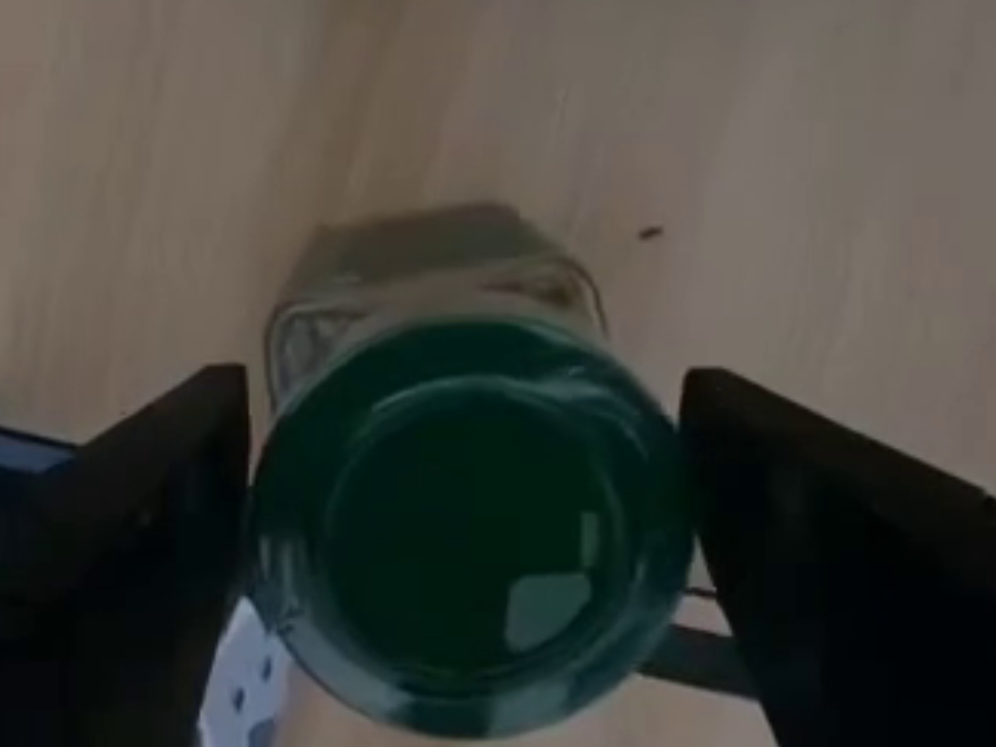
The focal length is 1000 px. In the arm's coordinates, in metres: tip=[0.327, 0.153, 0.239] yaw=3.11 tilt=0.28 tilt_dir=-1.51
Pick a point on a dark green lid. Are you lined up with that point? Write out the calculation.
Dark green lid: pixel (422, 557)
Spot straight below the gripper: (470, 413)
Offset right in the image ~ -0.006 m
Offset up in the image ~ -0.006 m
Image right, in the arm's axes = (cos(yaw), sin(yaw)) = (cos(3.11), sin(3.11)) = (-1.000, 0.032)
Image up, in the arm's axes = (-sin(yaw), cos(yaw)) = (-0.032, -1.000)
Move = offset right * image right + offset up * image up = -0.006 * (-1.000, 0.032) + (-0.006) * (-0.032, -1.000) = (0.006, 0.006) m
Goal = tip + move = (0.327, 0.153) + (0.006, 0.006) = (0.333, 0.159) m
Distance to move = sqrt(0.006**2 + 0.006**2) = 0.008 m
Lined up (within 0.02 m)? 0.008 < 0.02, so yes
